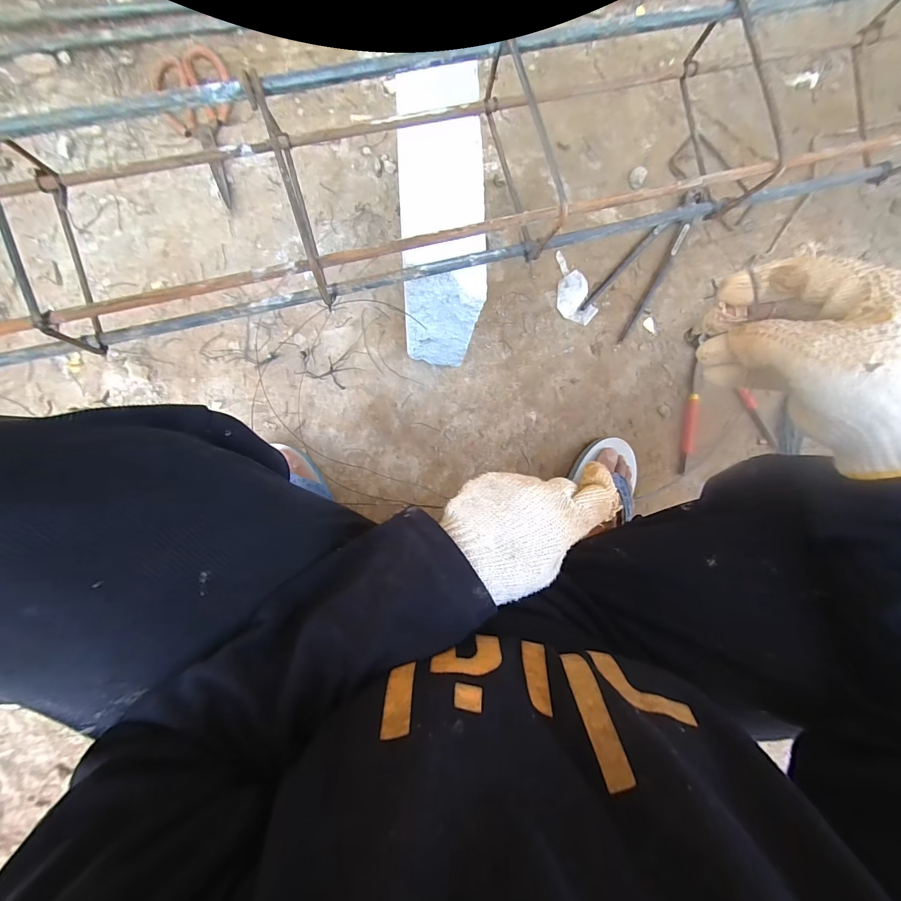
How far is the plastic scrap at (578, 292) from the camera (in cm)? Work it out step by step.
Edges: (557, 251), (585, 326)
Physical size parallel to the image plane ≈ 11.7 cm
Apparent size = √((585 - 557)² + (326 - 251)²) = 80 px
Focal length ≈ 380 px
Distance from the camera = focal length · physical size / apparent size = 380 · 11.7 / 80 = 55.6 cm
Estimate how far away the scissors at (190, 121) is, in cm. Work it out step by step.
Edges: (158, 63), (231, 209)
Physical size parallel to the image plane ≈ 20.8 cm
Apparent size = √((231 - 158)² + (209 - 63)²) = 163 px
Distance from the camera = focal length · physical size / apparent size = 380 · 20.8 / 163 = 48.5 cm
